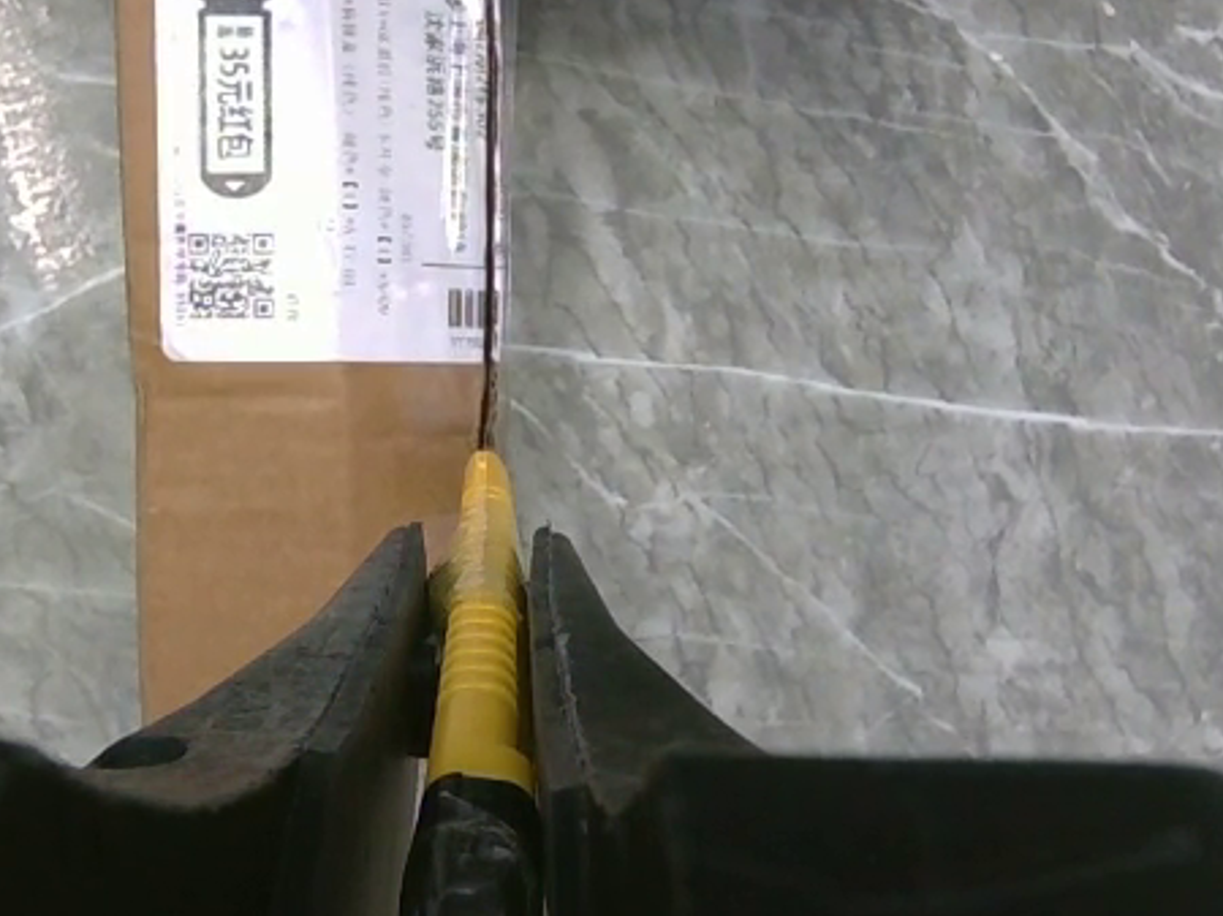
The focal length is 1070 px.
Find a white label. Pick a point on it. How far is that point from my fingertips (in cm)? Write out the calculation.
Where the fingertips would meet: pixel (477, 558), depth: about 14.9 cm
White label: pixel (322, 80), depth: about 19.8 cm
Forward = object depth - fingertip depth = 19.8 - 14.9 = 4.9 cm
Right of the fingertips: about -3.0 cm
Down from the fingertips: about -8.2 cm
Distance = sqrt(forward^2 + right^2 + down^2) = sqrt(4.9^2 + (-3.0)^2 + (-8.2)^2) = 10.0 cm
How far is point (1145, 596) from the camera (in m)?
0.317
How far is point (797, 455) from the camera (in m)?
0.299
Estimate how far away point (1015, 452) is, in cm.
30.8
